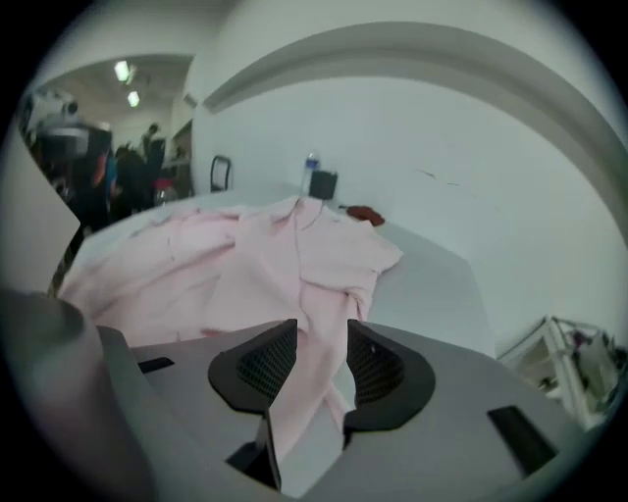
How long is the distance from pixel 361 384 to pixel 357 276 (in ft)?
0.562

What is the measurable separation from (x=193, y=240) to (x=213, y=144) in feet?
6.207

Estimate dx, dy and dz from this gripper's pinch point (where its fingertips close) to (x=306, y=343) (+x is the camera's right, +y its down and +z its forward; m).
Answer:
(-0.008, 0.058, 0.052)

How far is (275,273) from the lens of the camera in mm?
233

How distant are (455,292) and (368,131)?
2.031 feet

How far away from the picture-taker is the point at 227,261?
23.3 centimetres

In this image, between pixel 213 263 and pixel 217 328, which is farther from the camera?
pixel 213 263

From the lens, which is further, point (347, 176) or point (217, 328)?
point (347, 176)

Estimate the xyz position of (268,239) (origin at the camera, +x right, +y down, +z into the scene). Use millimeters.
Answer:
(-107, -22, 300)

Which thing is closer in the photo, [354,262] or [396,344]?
[396,344]

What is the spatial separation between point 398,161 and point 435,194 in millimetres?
179

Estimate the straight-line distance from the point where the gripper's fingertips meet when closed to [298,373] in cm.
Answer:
8.0

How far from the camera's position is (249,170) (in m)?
1.030

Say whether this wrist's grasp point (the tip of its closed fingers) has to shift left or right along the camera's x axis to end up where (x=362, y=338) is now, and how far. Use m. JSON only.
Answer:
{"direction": "right", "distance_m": 0.035}

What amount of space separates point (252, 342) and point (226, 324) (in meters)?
0.122

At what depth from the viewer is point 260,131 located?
81.1cm

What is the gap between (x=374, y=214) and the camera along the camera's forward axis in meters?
0.565

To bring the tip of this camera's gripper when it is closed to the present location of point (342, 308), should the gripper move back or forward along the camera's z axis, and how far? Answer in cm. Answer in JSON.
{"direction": "forward", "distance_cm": 9.8}

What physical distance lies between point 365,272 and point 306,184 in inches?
23.56

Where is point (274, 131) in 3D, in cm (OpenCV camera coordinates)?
(-27.7, -72.5, 74.9)

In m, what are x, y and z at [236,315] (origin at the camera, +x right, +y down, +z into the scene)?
(-0.104, 0.082, 0.164)

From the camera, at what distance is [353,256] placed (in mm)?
304

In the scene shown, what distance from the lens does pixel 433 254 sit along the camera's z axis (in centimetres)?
41.3

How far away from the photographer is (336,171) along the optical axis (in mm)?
635

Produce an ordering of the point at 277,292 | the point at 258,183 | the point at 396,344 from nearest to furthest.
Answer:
the point at 396,344 → the point at 277,292 → the point at 258,183

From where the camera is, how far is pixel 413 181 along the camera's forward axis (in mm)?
463

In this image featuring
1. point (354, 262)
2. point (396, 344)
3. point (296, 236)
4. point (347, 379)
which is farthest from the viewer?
point (296, 236)
